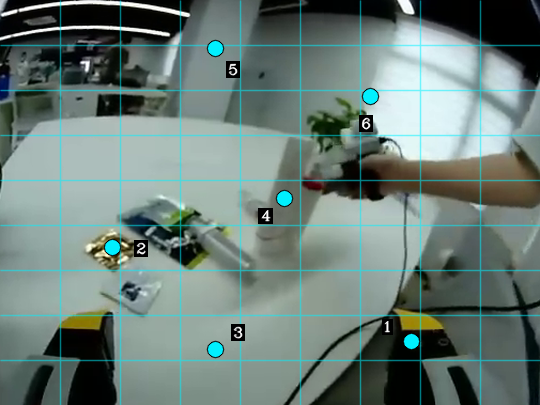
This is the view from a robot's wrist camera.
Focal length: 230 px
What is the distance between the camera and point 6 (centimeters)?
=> Somewhere near 230.5 centimetres.
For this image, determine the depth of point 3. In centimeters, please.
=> About 19.5 centimetres.
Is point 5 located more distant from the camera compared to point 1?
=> Yes
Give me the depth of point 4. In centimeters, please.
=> Estimated at 31.6 centimetres.
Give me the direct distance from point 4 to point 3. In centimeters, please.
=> About 21.3 centimetres, straight-line.
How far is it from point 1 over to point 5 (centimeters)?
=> It comes to 318.9 centimetres.
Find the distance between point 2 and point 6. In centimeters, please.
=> My estimate is 282.1 centimetres.
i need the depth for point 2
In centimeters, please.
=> It's 25.6 centimetres away.
